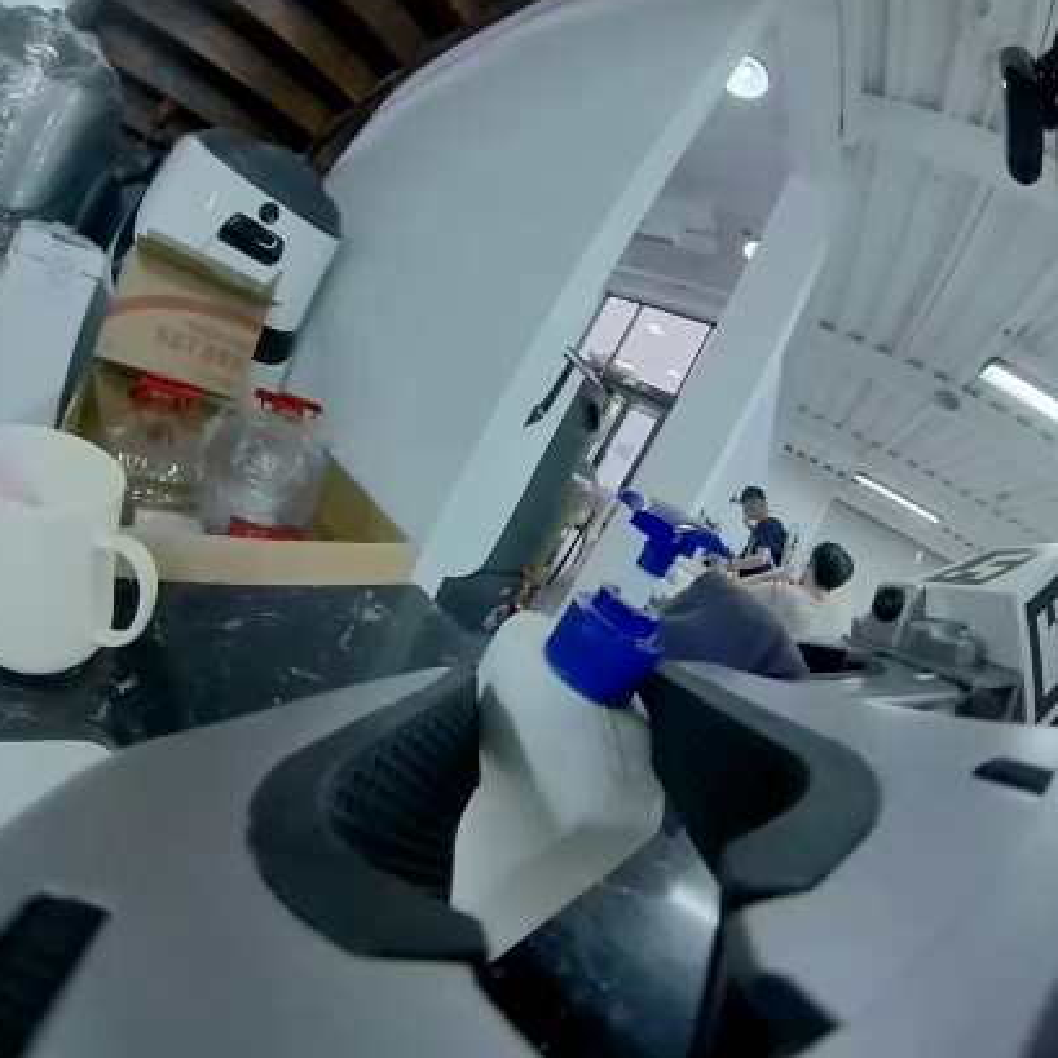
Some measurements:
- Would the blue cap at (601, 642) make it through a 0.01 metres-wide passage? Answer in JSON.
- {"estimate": false}
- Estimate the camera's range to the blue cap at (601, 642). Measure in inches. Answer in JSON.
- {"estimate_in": 3.7}
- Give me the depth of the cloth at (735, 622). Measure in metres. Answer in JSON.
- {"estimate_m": 0.129}
